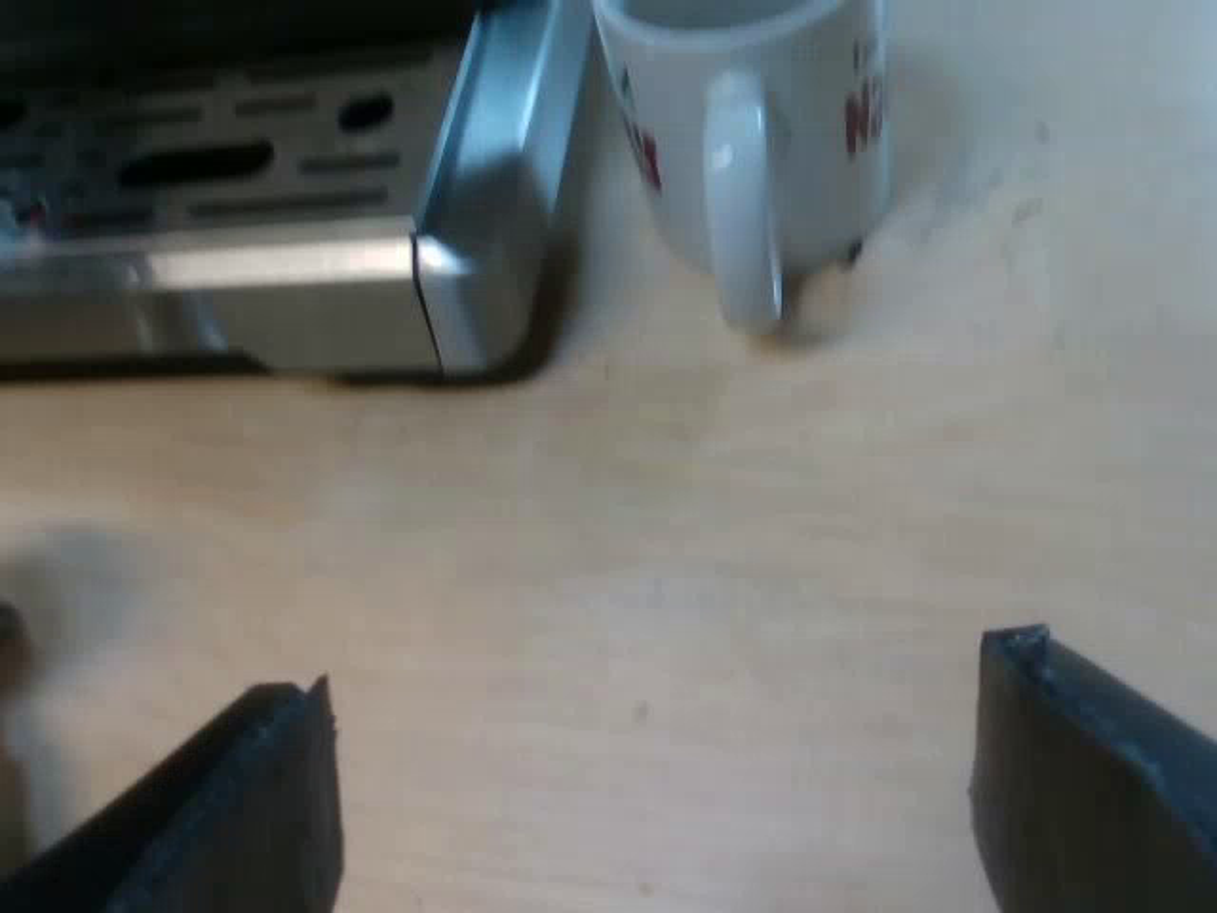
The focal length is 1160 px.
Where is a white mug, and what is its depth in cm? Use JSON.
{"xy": [753, 99], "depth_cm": 30.3}
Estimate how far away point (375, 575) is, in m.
0.340
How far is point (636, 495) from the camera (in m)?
0.336
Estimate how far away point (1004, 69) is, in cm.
40.6
